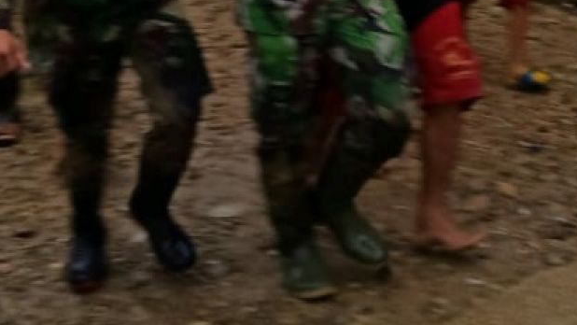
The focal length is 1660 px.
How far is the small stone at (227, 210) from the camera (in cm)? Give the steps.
Endpoints: (206, 211), (244, 210)
True span ≈ 13.2 cm
Span in the image = sqrt((244 - 206)^2 + (211 - 210)^2) = 38 px
Depth = focal length * true span / span in the image = 1660 * 13.2 / 38 = 576.6 cm
